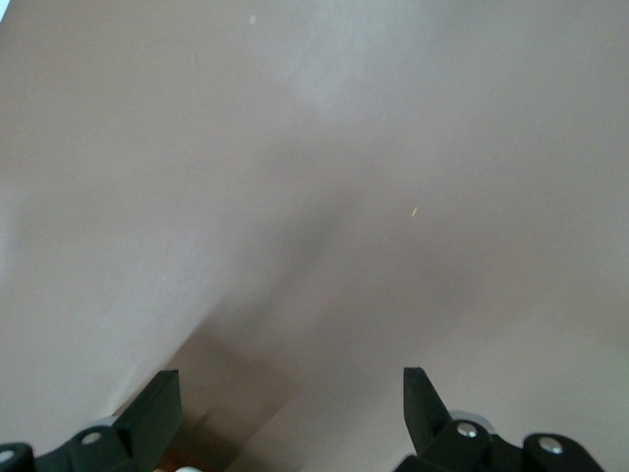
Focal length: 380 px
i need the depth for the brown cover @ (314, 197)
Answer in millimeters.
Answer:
449mm
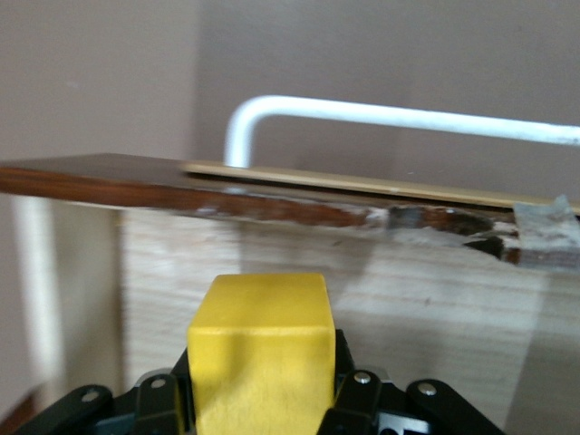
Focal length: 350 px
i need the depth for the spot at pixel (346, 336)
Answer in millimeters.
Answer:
209mm
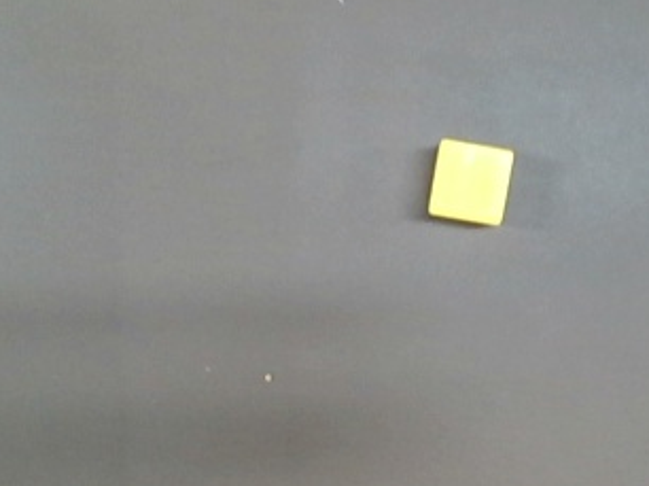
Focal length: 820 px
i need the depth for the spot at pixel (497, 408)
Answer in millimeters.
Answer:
588mm
